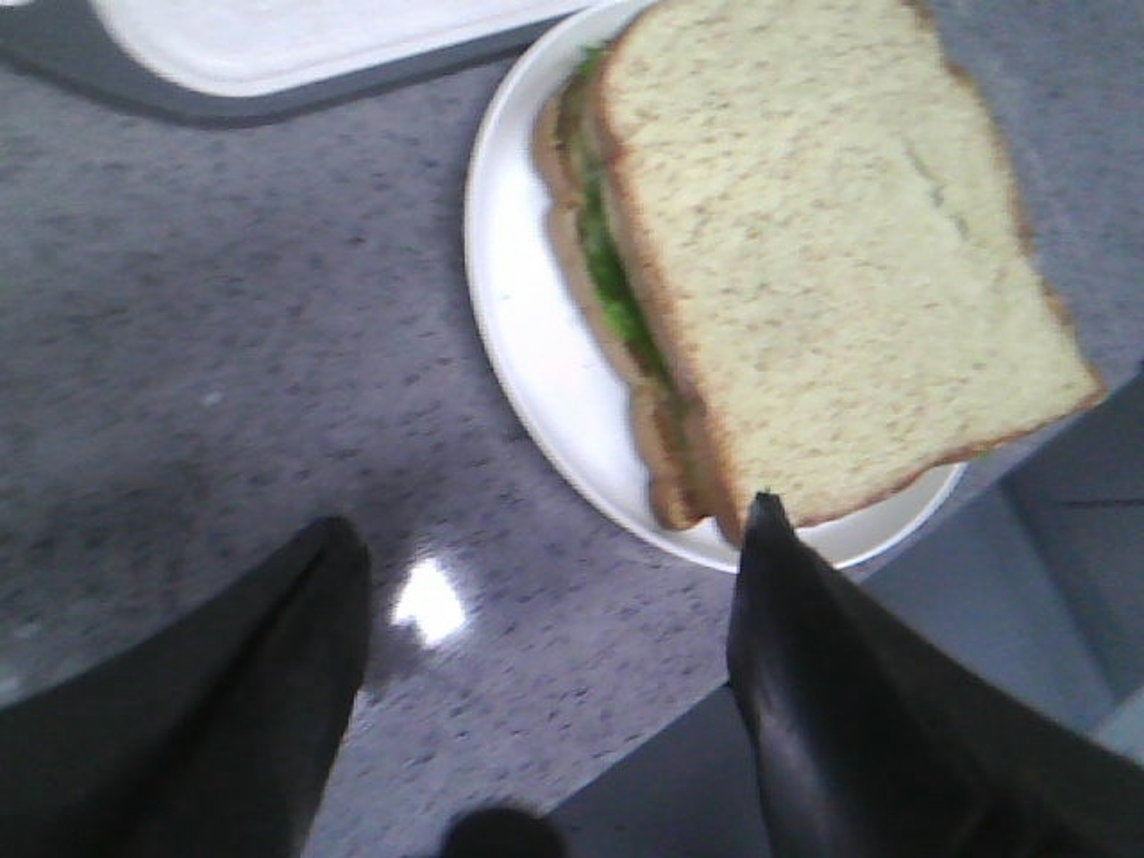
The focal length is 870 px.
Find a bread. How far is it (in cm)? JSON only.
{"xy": [815, 224], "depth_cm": 22.7}
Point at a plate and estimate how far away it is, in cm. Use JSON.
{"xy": [565, 394], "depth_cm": 25.5}
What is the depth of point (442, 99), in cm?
25.9
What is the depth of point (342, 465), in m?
0.232
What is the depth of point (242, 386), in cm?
22.6
